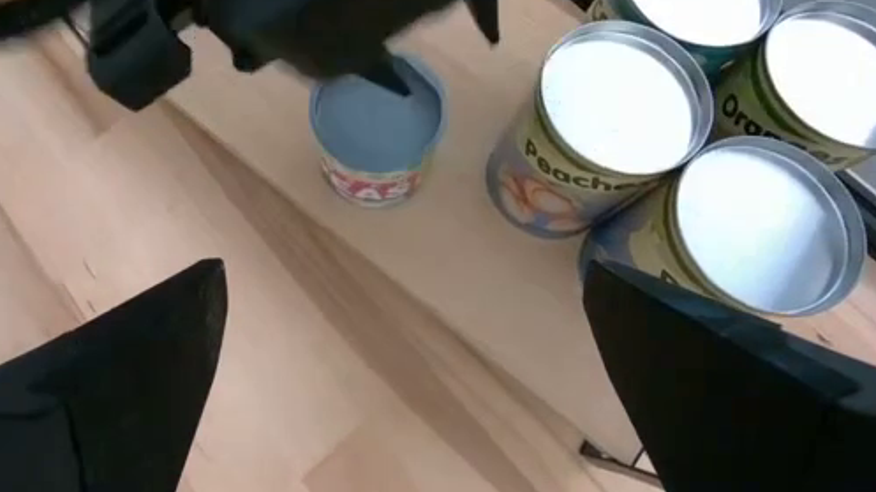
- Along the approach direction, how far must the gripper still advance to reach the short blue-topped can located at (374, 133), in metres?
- 0.164 metres from the fingertips.
